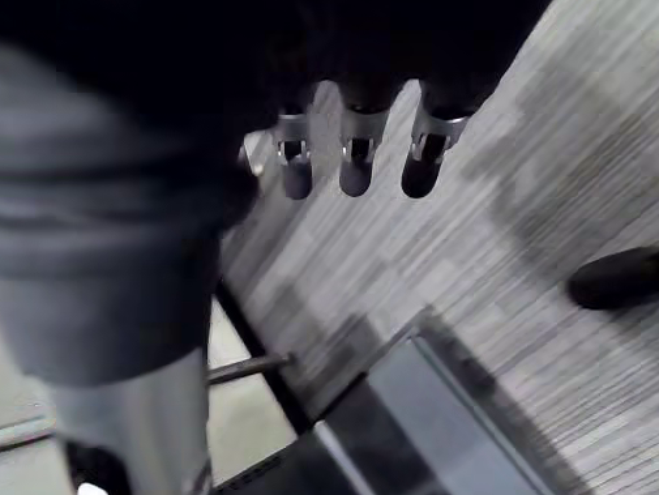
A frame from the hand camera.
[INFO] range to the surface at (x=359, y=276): 83 centimetres
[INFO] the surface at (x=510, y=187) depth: 66 centimetres
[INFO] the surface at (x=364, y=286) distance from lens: 82 centimetres
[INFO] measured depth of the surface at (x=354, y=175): 17 centimetres
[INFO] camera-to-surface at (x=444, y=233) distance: 72 centimetres
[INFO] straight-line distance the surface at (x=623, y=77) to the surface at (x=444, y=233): 31 centimetres
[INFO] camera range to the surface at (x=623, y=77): 59 centimetres
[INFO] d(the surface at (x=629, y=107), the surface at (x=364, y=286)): 49 centimetres
